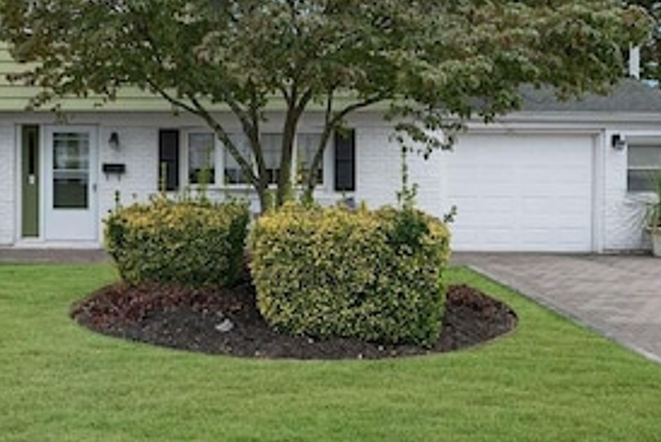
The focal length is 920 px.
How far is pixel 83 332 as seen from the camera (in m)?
7.96

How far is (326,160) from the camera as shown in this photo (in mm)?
16242

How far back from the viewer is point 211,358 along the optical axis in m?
7.17

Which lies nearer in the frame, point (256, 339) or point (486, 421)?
point (486, 421)

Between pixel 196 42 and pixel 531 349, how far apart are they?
4.03 m

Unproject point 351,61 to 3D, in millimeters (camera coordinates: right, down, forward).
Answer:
(172, -1444, 8312)

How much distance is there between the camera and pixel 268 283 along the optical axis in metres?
7.94

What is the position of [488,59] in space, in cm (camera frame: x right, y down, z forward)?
(129, -135, 779)

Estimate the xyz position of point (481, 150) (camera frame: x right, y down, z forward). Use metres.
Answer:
(2.62, -1.26, 16.73)

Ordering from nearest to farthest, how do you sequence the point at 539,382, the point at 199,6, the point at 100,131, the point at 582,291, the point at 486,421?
the point at 486,421
the point at 539,382
the point at 199,6
the point at 582,291
the point at 100,131

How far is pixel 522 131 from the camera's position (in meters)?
16.8

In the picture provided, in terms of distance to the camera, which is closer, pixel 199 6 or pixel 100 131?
pixel 199 6

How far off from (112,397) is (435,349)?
9.86 ft

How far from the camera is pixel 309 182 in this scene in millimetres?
9266

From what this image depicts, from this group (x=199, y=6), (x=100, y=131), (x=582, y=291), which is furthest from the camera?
(x=100, y=131)

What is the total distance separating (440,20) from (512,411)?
11.6 feet

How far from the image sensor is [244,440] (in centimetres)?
507

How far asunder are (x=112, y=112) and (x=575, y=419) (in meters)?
11.1

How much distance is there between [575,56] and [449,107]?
131 centimetres

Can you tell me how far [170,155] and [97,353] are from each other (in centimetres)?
913

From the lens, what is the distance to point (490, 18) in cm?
821

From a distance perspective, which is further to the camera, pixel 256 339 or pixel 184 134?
pixel 184 134

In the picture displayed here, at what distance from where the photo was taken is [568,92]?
1025 cm
